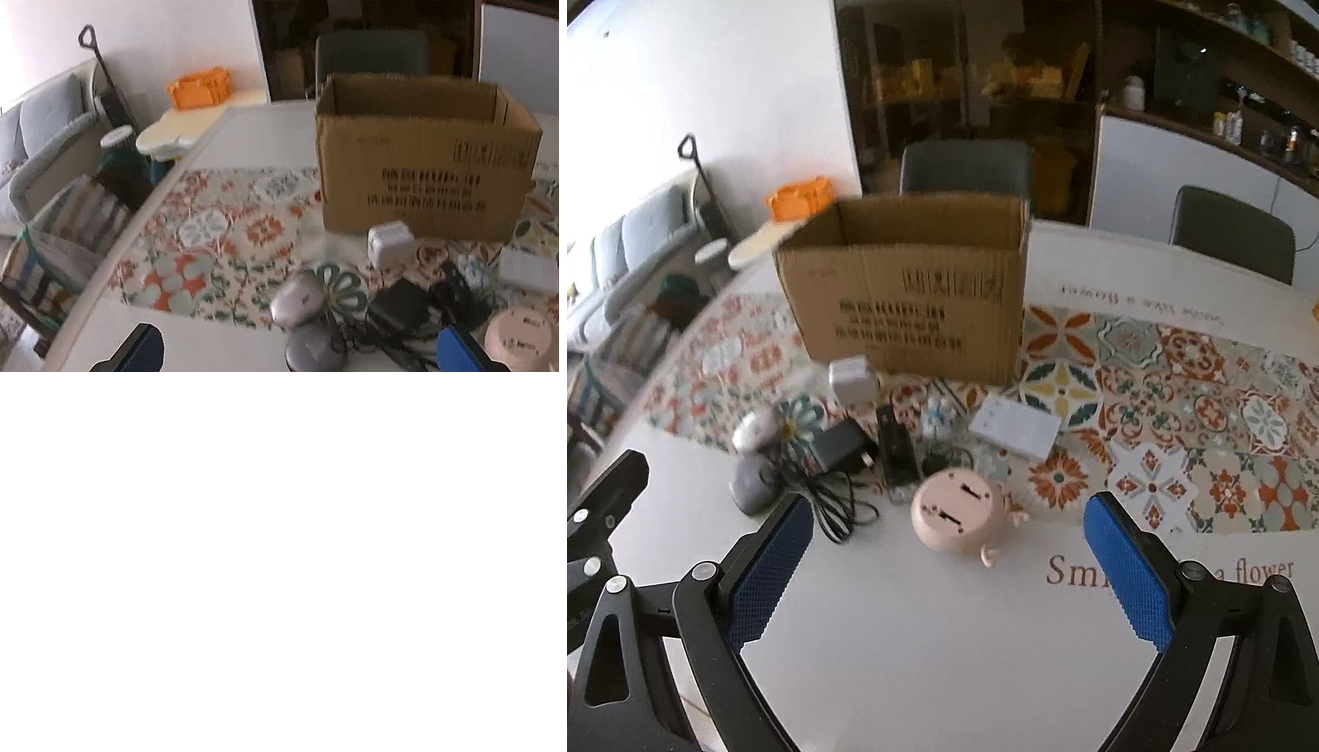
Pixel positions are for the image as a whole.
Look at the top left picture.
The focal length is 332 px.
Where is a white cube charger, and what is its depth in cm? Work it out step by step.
Location: (390, 244)
Endpoints: (367, 253), (414, 237)
Apparent span = sqrt((414 - 367)**2 + (253 - 237)**2) = 50 px
Real span ~ 5.1 cm
Depth = focal length * real span / apparent span = 332 * 5.1 / 50 = 33.9 cm
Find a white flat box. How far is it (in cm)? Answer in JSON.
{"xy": [527, 271], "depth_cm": 29.5}
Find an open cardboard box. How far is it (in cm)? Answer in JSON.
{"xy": [428, 168], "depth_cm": 30.1}
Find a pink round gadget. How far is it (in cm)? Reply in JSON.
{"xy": [519, 338], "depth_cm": 22.8}
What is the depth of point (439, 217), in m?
0.338
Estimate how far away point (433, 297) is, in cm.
28.3
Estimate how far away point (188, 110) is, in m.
1.559
